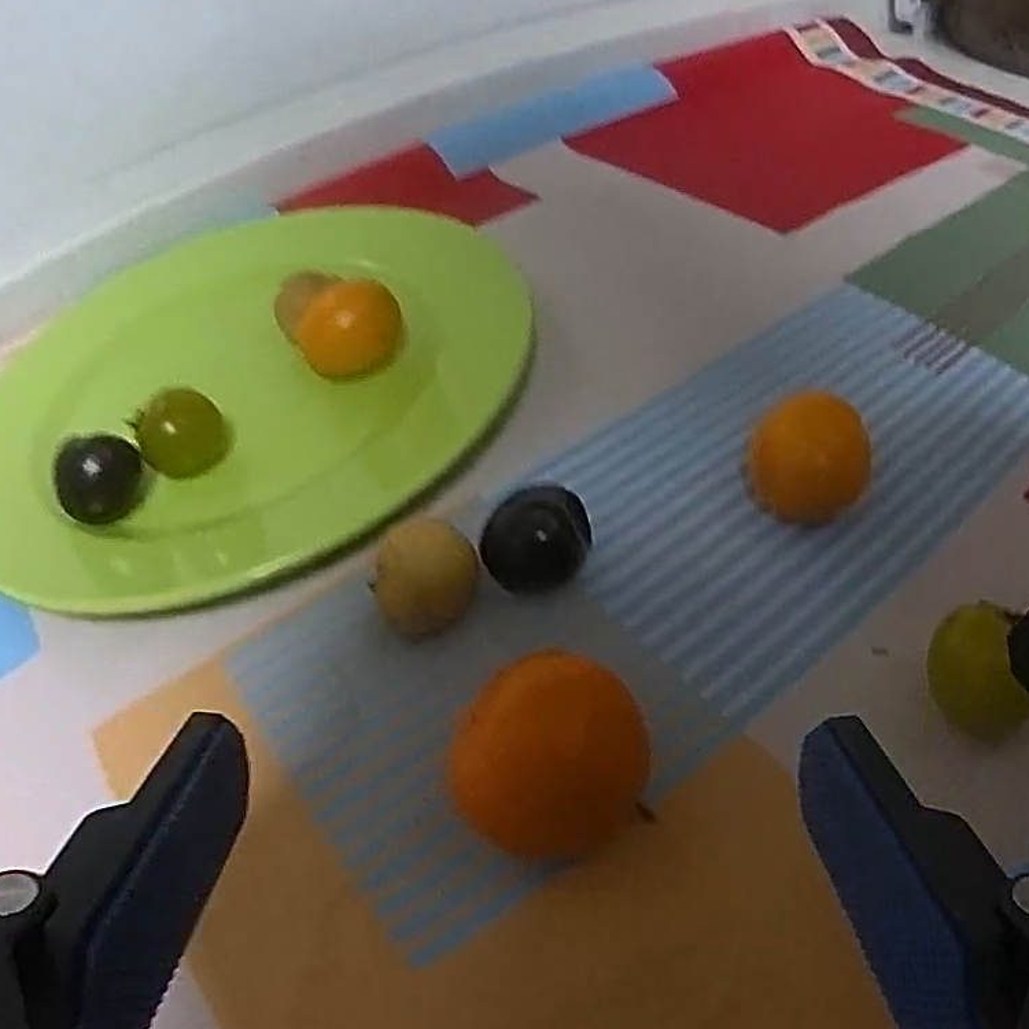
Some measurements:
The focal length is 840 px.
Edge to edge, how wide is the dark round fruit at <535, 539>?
1 inch
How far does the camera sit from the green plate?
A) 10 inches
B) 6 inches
A
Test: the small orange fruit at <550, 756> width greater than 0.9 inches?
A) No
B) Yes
B
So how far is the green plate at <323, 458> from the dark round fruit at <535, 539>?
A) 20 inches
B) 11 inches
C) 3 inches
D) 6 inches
C
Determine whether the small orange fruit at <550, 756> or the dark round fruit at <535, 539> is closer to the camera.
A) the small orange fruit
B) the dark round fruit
A
